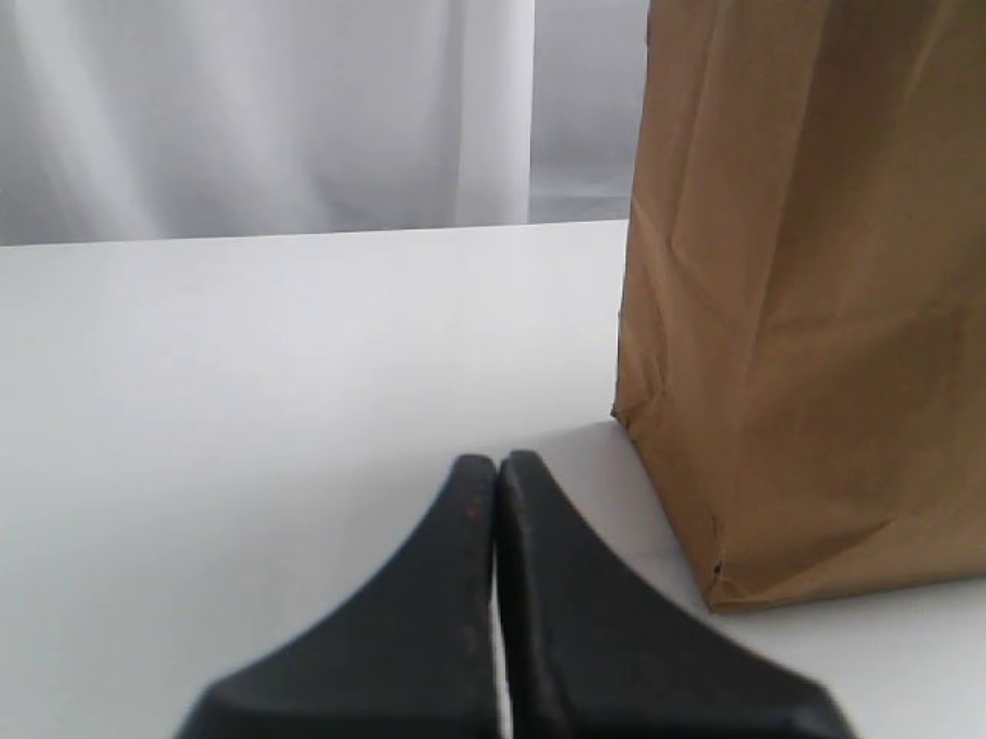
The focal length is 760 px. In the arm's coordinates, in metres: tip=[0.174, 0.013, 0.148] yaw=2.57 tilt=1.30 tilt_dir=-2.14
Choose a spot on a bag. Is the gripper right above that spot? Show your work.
Bag: at (801, 294)
Going straight down, the gripper lands: below the image
Error right in the image ≈ 0.097 m
Error up in the image ≈ 0.127 m
Image right, in the arm's axes = (cos(yaw), sin(yaw)) = (cos(2.57), sin(2.57)) = (-0.841, 0.541)
Image up, in the arm's axes = (-sin(yaw), cos(yaw)) = (-0.541, -0.841)
Move = error right · image right + error up · image up = 0.097 · (-0.841, 0.541) + 0.127 · (-0.541, -0.841) = (-0.150, -0.054) m
Target = tip + move = (0.174, 0.013) + (-0.150, -0.054) = (0.024, -0.041) m
Distance to move = √((-0.150)² + (-0.054)²) = 0.159 m
Lined up (within 0.02 m)? 0.159 ≥ 0.02, so no
